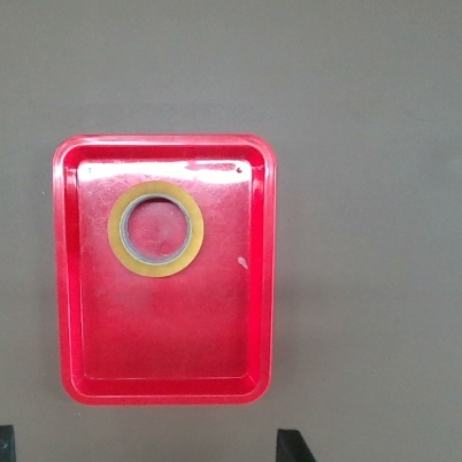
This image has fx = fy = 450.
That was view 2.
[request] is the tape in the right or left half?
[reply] left
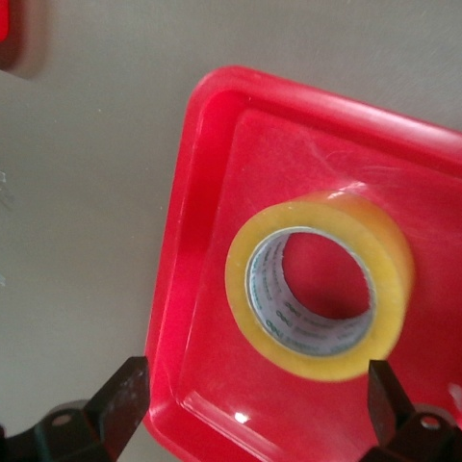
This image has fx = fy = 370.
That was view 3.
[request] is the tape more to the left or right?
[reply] right
